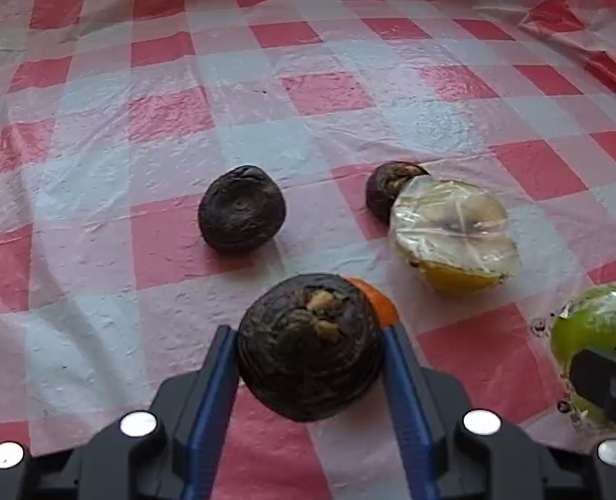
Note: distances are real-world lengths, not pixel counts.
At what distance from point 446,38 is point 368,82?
141 millimetres

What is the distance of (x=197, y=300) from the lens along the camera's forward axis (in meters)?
0.196

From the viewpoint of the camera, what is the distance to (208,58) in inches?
13.27

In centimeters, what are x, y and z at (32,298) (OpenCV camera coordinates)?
(-13.1, 2.5, 18.8)

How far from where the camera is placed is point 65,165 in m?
0.248

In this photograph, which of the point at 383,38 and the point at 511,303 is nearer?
the point at 511,303

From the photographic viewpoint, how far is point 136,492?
62 mm

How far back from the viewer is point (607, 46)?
1.204 ft

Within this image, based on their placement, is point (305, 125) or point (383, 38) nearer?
point (305, 125)

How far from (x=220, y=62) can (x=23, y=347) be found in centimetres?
25.9

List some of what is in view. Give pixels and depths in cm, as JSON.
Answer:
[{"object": "dark wrinkled fruit", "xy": [309, 357], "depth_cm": 10.6}, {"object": "checked table", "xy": [93, 110], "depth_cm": 28.8}]

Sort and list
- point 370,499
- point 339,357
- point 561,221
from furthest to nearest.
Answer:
point 561,221, point 370,499, point 339,357

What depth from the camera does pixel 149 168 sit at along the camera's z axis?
0.249 metres

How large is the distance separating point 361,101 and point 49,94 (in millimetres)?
242

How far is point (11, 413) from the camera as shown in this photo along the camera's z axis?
15.2 centimetres

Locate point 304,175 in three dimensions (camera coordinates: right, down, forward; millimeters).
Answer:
(-2, -41, 251)

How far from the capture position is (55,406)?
158mm

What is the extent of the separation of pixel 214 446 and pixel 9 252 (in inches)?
7.37
